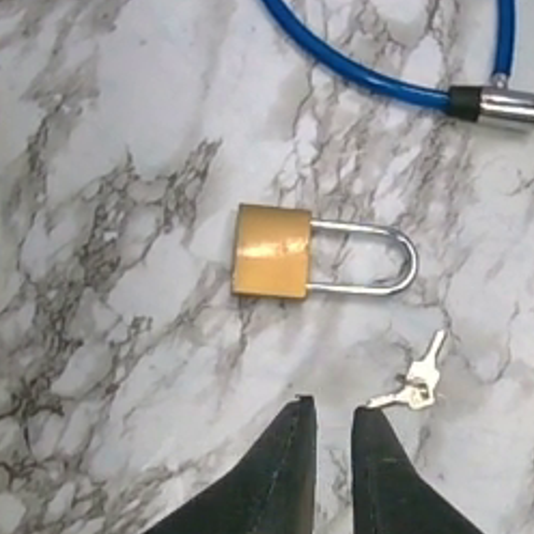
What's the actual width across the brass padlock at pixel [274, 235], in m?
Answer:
0.05 metres.
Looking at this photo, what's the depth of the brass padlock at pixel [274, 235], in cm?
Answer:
52 centimetres.
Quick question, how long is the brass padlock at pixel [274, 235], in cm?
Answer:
12 centimetres.
